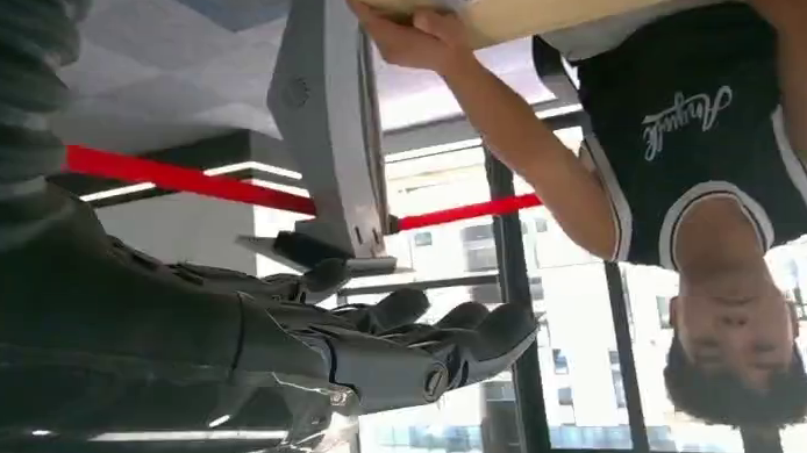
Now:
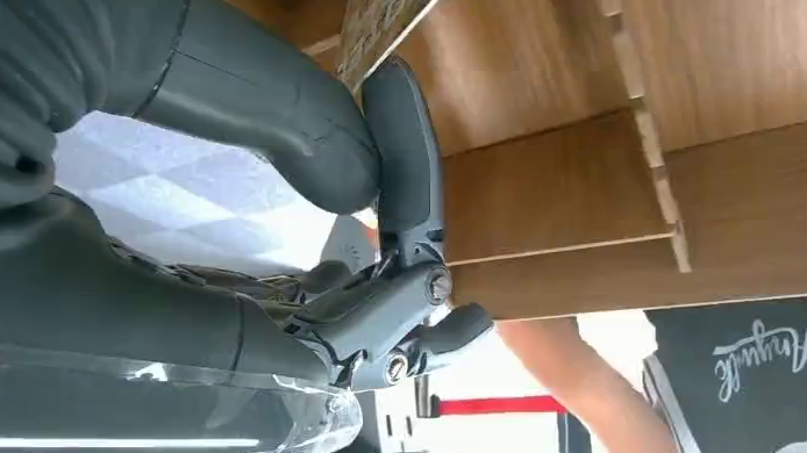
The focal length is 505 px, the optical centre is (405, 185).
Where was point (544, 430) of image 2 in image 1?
[481, 247]
